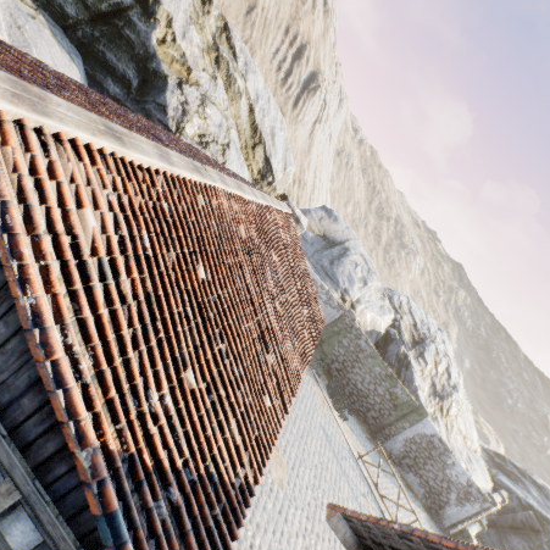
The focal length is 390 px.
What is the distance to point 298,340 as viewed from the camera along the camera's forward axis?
9.25 metres

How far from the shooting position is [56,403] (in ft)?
8.32

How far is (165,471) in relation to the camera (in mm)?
3254

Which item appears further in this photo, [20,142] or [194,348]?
[194,348]

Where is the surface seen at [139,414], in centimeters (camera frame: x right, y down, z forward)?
(-111, 114, 319)

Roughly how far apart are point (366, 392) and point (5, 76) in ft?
71.1

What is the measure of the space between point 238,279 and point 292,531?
7707 millimetres

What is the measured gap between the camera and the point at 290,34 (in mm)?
43251

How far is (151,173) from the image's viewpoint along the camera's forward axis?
4.67 m

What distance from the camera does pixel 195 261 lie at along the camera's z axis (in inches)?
198

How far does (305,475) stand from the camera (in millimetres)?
12762

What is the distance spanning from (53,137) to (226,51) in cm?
1694

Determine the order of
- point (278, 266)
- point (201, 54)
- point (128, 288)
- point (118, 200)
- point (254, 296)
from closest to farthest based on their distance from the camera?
point (128, 288)
point (118, 200)
point (254, 296)
point (278, 266)
point (201, 54)

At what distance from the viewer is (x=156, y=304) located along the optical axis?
3946 millimetres

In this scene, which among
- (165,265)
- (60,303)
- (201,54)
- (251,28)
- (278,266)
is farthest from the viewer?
(251,28)

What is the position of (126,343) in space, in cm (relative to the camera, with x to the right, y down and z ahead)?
(-124, 57, 324)

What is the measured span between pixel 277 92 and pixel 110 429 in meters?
42.9

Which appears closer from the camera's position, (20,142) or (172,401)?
(20,142)

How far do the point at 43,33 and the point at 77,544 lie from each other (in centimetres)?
1446

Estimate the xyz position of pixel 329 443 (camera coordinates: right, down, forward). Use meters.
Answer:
(2.24, 6.89, 16.09)

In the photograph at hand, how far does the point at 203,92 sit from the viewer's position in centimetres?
1565

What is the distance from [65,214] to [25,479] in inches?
76.2
